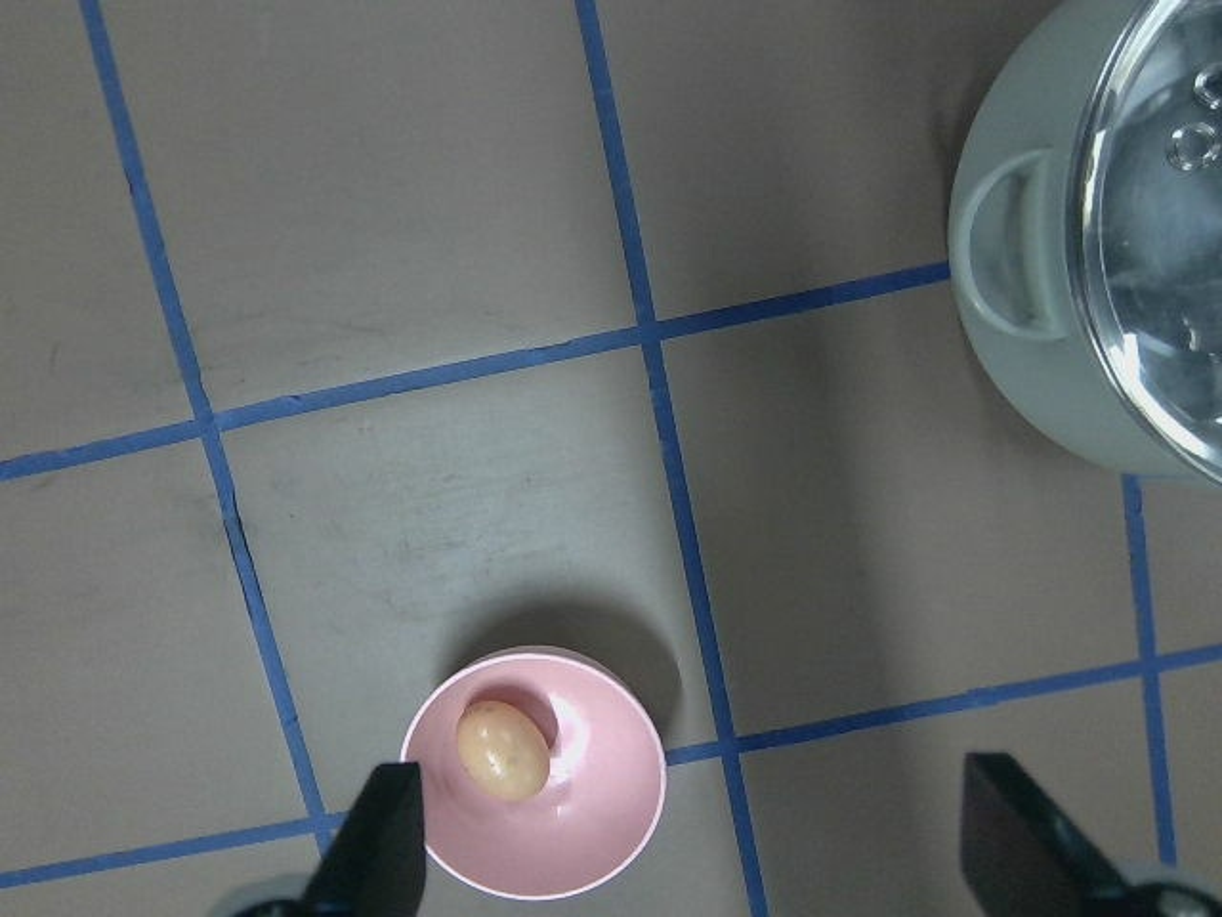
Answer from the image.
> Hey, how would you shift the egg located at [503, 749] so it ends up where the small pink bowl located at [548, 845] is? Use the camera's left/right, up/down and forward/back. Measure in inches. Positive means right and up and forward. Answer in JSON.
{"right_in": 0.9, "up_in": -2.3, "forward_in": 0.8}
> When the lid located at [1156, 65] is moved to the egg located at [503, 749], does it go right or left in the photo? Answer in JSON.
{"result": "left"}
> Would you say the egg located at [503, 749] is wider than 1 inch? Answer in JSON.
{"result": true}
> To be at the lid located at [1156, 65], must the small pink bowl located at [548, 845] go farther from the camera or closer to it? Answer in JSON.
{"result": "closer"}
